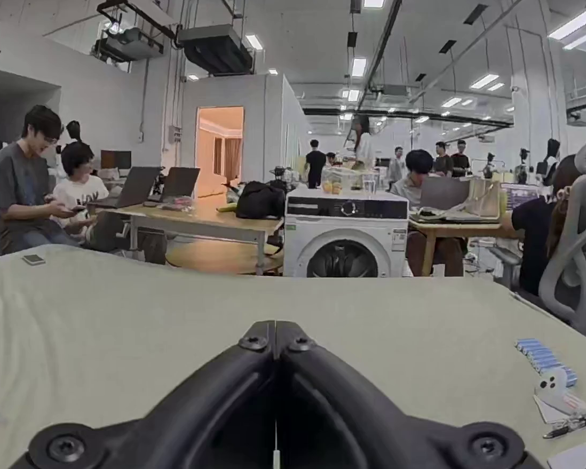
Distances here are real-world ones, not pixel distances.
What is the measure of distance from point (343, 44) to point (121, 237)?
813.0 centimetres

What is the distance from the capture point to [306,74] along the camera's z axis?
779.5 cm

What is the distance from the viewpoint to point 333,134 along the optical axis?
8008 millimetres

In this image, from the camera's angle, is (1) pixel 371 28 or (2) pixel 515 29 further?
(1) pixel 371 28

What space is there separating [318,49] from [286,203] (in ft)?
25.569

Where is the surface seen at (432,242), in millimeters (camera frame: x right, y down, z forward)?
(683, 54, 1402)

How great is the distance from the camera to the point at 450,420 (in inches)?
15.94

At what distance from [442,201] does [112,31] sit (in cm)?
626.2

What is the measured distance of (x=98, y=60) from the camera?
4346 millimetres

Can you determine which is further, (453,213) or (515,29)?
(515,29)

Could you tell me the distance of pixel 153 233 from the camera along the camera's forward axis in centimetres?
175.3

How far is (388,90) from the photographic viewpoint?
7.437 metres

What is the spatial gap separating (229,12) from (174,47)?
1.922 meters

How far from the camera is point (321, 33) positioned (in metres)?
6.853

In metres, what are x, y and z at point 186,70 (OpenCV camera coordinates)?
(-2.448, -3.729, 5.976)

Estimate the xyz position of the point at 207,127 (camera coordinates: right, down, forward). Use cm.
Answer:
(-195.5, -241.1, 642.0)

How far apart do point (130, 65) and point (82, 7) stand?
197.3cm

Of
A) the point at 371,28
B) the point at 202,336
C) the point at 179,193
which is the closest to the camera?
the point at 202,336

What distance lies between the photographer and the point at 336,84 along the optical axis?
7.934 meters

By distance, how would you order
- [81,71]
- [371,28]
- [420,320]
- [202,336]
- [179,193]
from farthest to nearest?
[371,28]
[81,71]
[179,193]
[420,320]
[202,336]

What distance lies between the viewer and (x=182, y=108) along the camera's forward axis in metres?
6.038

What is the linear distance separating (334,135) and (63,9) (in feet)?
25.626

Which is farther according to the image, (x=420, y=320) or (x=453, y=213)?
(x=453, y=213)
